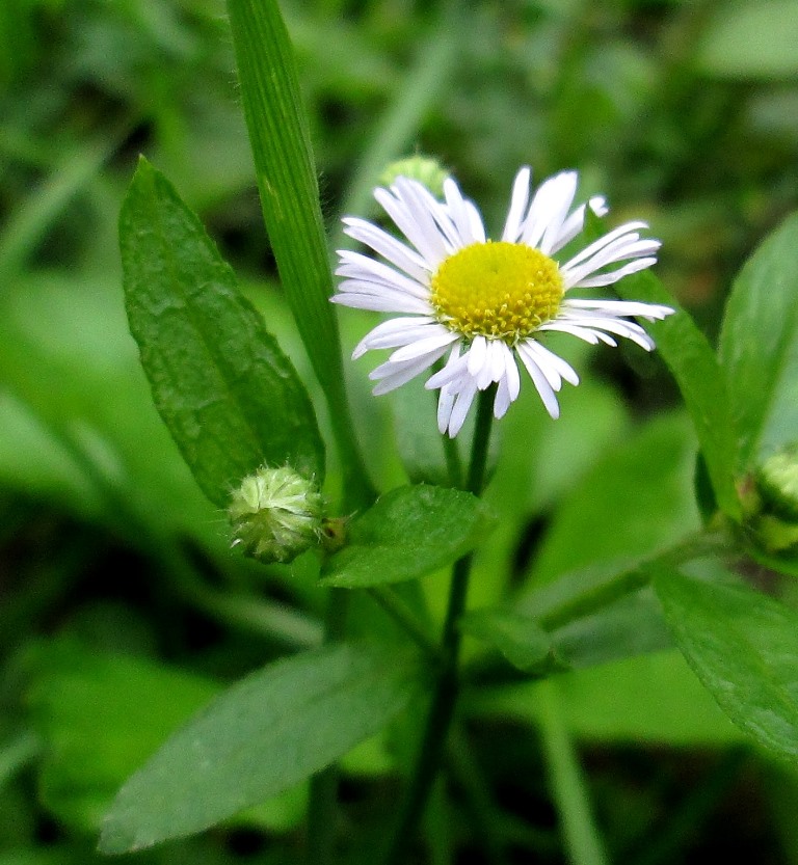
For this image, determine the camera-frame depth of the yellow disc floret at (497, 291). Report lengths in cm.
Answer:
about 7.7 cm
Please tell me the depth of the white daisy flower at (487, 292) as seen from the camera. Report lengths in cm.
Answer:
about 7.7 cm
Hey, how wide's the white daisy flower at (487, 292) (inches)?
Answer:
about 0.7 in
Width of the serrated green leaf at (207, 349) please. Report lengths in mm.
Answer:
about 6 mm
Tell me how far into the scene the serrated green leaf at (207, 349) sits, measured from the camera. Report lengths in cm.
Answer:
about 7.7 cm
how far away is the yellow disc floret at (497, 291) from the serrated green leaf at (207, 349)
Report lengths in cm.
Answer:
about 1.5 cm
